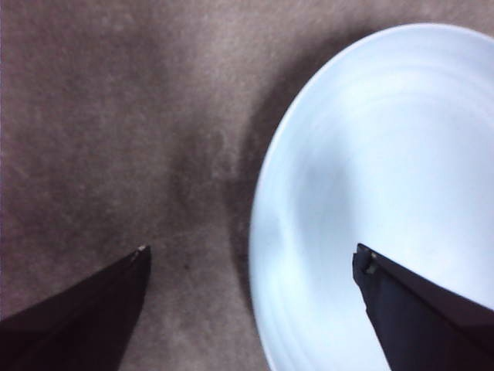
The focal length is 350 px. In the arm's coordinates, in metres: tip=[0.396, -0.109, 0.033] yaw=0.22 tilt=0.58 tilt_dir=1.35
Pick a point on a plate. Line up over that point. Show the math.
Plate: at (380, 158)
Where the gripper would land: (236, 254)
Gap right in the picture ≈ 0.074 m
Gap up in the picture ≈ 0.048 m
Picture right, in the arm's axes = (cos(yaw), sin(yaw)) = (cos(0.22), sin(0.22)) = (0.976, 0.218)
Picture up, in the arm's axes = (-sin(yaw), cos(yaw)) = (-0.218, 0.976)
Move = gap right × picture right + gap up × picture up = 0.074 × (0.976, 0.218) + 0.048 × (-0.218, 0.976) = (0.062, 0.063) m
Goal = tip + move = (0.396, -0.109) + (0.062, 0.063) = (0.458, -0.046) m
Length of the move = √(0.062² + 0.063²) = 0.088 m
Lined up to begin with (within 0.02 m)? 0.088 ≥ 0.02, so no
